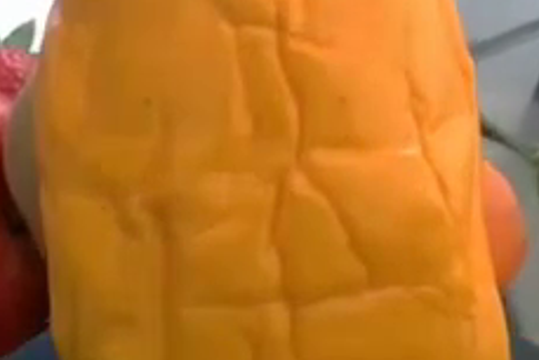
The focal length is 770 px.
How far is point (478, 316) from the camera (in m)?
0.07
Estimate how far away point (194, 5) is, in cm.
6.8
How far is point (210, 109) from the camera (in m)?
0.07
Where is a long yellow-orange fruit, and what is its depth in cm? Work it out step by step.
Position in the image: (278, 332)
Edges: (44, 238), (478, 202)
Span in pixels = sqrt((478 - 44)^2 + (238 - 202)^2) = 435 px
Real span: about 4.2 cm
Distance = focal length * real span / span in pixels = 770 * 4.2 / 435 = 7.4 cm
